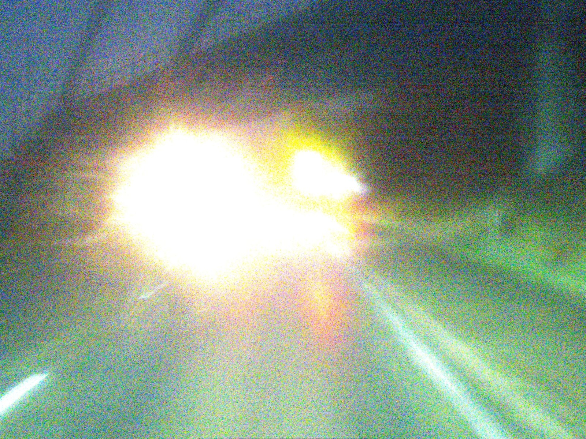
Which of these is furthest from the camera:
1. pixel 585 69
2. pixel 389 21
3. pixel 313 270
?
pixel 389 21

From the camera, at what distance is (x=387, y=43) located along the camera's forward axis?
42272 millimetres

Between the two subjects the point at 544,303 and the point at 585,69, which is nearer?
the point at 544,303

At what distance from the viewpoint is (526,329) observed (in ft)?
42.8

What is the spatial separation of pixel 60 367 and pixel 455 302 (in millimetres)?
7002

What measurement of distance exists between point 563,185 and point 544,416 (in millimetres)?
16260

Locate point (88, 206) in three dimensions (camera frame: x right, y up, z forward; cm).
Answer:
(-1178, 73, 7211)

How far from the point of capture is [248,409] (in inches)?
360

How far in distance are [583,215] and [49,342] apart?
12368 mm

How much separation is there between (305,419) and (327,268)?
1675 cm

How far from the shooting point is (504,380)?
32.6ft

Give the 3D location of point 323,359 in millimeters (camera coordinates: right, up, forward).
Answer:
(304, -1363, 12290)

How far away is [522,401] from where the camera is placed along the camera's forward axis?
30.3 feet

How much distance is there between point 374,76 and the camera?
164ft

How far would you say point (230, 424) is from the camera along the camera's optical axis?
8469 millimetres

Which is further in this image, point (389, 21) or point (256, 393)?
point (389, 21)

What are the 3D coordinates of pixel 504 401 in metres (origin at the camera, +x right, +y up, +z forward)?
(1.58, -1.35, 9.38)

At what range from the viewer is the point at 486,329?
13.1 metres

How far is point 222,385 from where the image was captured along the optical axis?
1024cm

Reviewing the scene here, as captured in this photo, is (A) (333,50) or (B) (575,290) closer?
(B) (575,290)

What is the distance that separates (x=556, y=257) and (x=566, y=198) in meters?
1.43

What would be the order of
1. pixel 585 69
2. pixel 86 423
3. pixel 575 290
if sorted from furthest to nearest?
pixel 585 69, pixel 575 290, pixel 86 423

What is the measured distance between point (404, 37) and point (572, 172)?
15.9 metres
